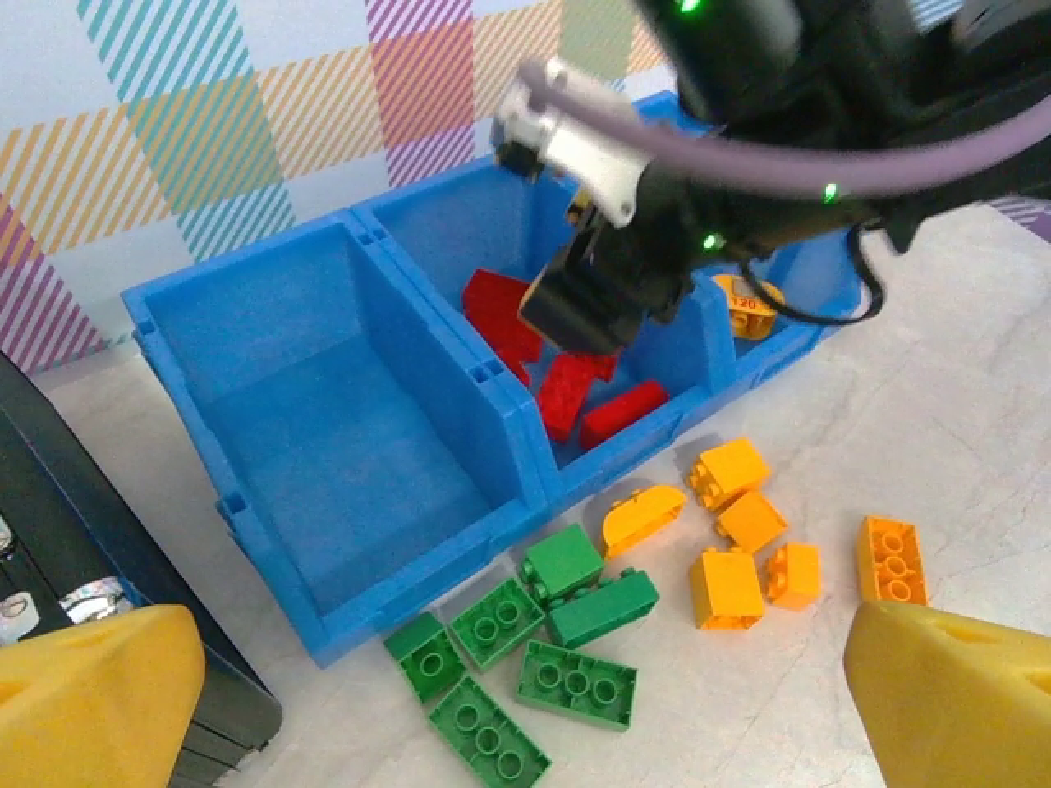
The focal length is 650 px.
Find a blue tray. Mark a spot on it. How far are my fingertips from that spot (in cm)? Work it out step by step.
Where the fingertips would meet: at (521, 640), depth: about 9.3 cm
Blue tray: at (378, 455), depth: about 45.5 cm
Forward = object depth - fingertip depth = 45.5 - 9.3 = 36.2 cm
Right of the fingertips: about -9.8 cm
Down from the fingertips: about 0.7 cm
Distance = sqrt(forward^2 + right^2 + down^2) = sqrt(36.2^2 + (-9.8)^2 + 0.7^2) = 37.5 cm
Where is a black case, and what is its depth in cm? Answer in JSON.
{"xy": [78, 534], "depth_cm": 19.7}
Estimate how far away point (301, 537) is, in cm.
41.7
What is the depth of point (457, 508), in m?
0.435
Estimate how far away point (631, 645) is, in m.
0.389
